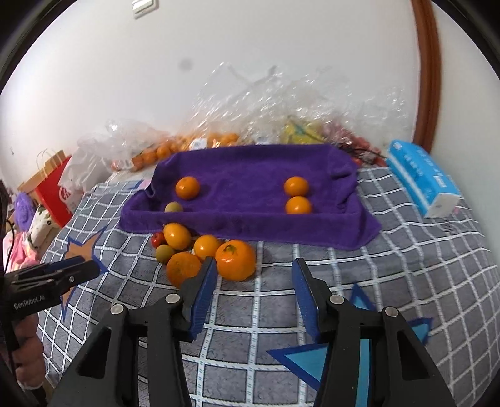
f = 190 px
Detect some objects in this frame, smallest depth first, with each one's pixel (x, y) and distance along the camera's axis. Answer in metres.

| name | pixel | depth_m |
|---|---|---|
| orange fruit | [235, 260] | 0.181 |
| orange fruit | [182, 266] | 0.186 |
| orange fruit | [206, 245] | 0.210 |
| small green fruit | [163, 253] | 0.218 |
| orange fruit | [176, 235] | 0.227 |
| small red fruit | [157, 239] | 0.233 |
| orange fruit | [296, 204] | 0.239 |
| small green fruit | [173, 206] | 0.269 |
| orange fruit | [294, 186] | 0.272 |
| orange fruit | [188, 188] | 0.299 |
| purple cloth-covered tray | [242, 196] | 0.305 |
| clear plastic bag | [131, 145] | 0.365 |
| orange fruit | [137, 162] | 0.434 |
| orange fruit | [149, 155] | 0.453 |
| orange fruit | [163, 151] | 0.464 |

